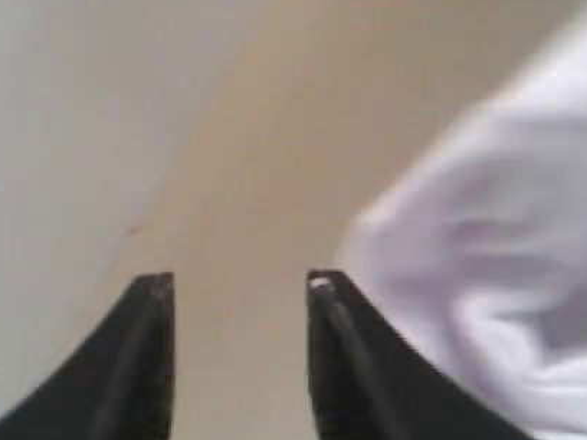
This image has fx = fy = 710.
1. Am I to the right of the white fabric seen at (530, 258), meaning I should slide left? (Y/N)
N.
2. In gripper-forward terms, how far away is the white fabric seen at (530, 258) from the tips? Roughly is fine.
The approach-axis offset between the TCP and the white fabric seen at (530, 258) is 0.17 metres.
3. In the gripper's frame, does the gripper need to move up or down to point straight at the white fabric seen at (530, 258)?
To aim directly at the white fabric seen at (530, 258), the end effector must shift, in its own frame, down.
